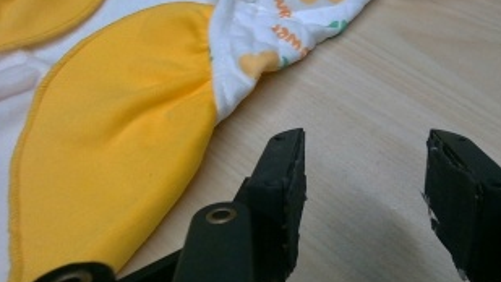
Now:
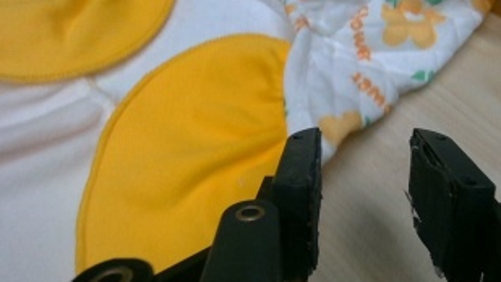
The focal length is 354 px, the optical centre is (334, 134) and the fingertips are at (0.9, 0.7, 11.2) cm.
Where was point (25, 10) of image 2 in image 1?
out of view
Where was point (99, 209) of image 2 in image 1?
[33, 150]
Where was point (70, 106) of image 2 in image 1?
[6, 71]
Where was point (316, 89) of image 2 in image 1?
[238, 37]
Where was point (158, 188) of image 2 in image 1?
[91, 127]
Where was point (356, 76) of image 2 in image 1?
[275, 27]
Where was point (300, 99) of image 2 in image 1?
[223, 46]
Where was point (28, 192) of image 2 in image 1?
out of view
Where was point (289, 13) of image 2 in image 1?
out of view
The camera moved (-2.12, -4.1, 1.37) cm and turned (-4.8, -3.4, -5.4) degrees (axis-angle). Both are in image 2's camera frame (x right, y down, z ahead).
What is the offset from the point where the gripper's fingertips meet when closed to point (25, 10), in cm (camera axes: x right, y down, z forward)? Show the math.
Same point in image 1: out of view, so can't triangulate
Depth ≈ 15.9 cm
Right of the camera ≈ -14.1 cm
Down from the camera ≈ -5.6 cm
Offset = (right, down, depth) - fingertips = (-14.1, -5.6, 15.9) - (0.9, 0.7, 11.2) = (-15.0, -6.3, 4.7) cm
Would the fingertips close on that exact spot? no
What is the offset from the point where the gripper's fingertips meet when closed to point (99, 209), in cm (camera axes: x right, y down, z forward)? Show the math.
Same point in image 1: (33, 150)
Lens distortion: small
With the camera's turn undone = (33, 150) rotated by (4.8, 3.4, 5.4) degrees = (68, 94)
Shift in y = 94 - 209 = -115 px
Pixels from centre = 94 - 134 = -40 px
Depth = (focal length × move down - pixels from centre × move ahead) / shift = (354 × (-4.1) - (-40) × 1.37) / (-115) = (-1451.4 - (-54.8)) / (-115) = -1396.6 / (-115) = 12.1 cm
Right of the camera = (x - centre x) × depth / focal length = (99 - 334) × 12.1 / 354 = -8.0 cm
Down from the camera = (y - centre y) × depth / focal length = (209 - 134) × 12.1 / 354 = 2.6 cm
Offset = (right, down, depth) - fingertips = (-8.0, 2.6, 12.1) - (0.9, 0.7, 11.2) = (-8.9, 1.9, 0.9) cm
Would the fingertips close on that exact spot? no
